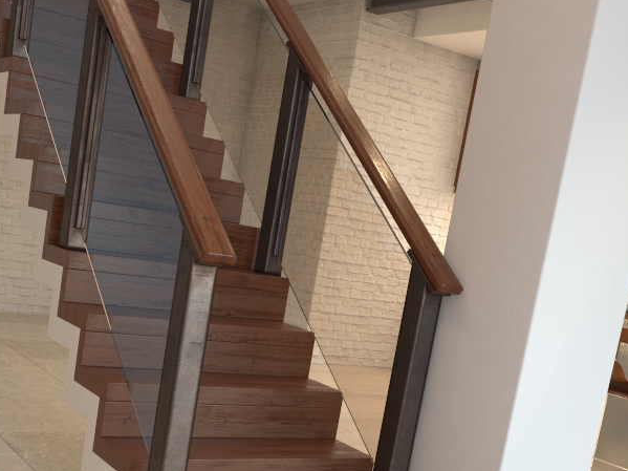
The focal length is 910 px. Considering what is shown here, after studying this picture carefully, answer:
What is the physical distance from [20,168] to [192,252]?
165 cm

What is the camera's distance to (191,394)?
2656mm

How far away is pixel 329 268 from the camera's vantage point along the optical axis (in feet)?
12.0

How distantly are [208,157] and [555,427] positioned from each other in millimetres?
2250

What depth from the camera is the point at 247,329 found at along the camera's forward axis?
3566mm

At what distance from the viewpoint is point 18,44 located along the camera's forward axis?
14.0ft

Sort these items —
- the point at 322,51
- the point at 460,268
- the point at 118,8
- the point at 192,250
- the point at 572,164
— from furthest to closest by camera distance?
1. the point at 322,51
2. the point at 118,8
3. the point at 460,268
4. the point at 572,164
5. the point at 192,250

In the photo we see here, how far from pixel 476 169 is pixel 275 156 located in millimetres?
1117

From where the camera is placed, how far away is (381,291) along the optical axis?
11.1ft

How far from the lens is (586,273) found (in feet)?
9.75

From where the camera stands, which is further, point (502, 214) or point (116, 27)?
point (116, 27)

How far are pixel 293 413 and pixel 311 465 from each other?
285mm

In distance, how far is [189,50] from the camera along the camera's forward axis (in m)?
4.80

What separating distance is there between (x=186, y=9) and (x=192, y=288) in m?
2.71

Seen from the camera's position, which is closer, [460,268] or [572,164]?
[572,164]

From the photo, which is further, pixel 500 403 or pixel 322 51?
pixel 322 51

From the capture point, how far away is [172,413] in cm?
262

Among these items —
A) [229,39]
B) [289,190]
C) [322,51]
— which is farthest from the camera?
[322,51]

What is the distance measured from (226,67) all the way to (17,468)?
213 centimetres

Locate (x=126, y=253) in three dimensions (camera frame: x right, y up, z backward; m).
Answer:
(-0.63, -0.06, -3.08)

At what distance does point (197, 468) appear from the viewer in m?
2.92

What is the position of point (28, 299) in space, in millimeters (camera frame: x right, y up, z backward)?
(-2481, -551, -7857)

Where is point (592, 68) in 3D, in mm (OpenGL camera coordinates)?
(828, 486, -2866)
